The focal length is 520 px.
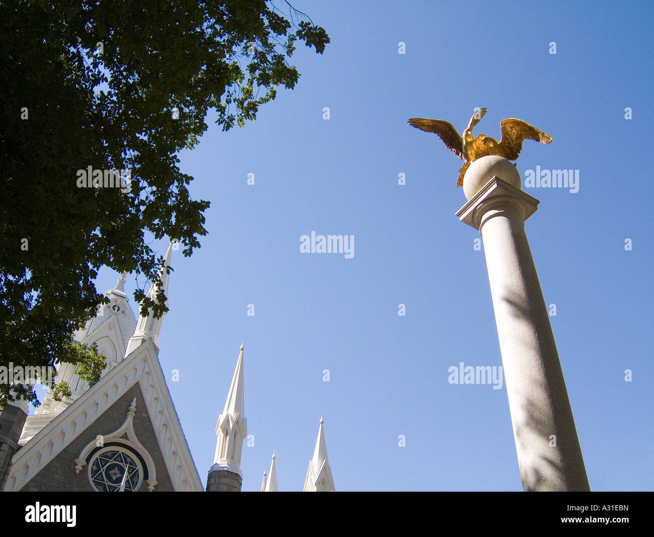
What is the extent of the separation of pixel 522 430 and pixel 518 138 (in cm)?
494

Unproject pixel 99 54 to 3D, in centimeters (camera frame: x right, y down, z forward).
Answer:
(-384, -361, 872)

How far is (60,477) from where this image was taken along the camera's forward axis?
19.5m

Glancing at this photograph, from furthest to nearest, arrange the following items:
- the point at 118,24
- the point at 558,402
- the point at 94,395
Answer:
the point at 94,395 > the point at 118,24 > the point at 558,402

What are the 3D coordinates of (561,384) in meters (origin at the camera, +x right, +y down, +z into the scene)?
(2.66, 1.31, 5.85)

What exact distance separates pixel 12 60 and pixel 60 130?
3.57 feet

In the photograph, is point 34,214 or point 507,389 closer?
point 507,389

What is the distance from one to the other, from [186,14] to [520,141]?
18.5ft

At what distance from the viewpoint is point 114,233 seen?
8.46 m

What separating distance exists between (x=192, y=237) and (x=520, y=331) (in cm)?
557

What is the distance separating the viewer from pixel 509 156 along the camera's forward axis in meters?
8.37

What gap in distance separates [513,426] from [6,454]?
1922 cm

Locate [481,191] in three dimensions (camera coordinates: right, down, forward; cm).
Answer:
(221, -110, 738)

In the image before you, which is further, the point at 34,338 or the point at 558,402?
the point at 34,338

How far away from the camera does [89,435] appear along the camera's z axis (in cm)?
2092

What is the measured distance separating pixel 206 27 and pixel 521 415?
8105 millimetres

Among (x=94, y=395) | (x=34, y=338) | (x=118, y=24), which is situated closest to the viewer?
(x=118, y=24)

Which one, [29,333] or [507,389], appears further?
[29,333]

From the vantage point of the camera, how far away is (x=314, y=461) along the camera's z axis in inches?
1099

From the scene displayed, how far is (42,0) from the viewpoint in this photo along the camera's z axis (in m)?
6.64

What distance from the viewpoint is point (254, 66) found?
1070 cm

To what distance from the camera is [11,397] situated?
11875 mm

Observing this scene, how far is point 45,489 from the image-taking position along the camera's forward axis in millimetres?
18594
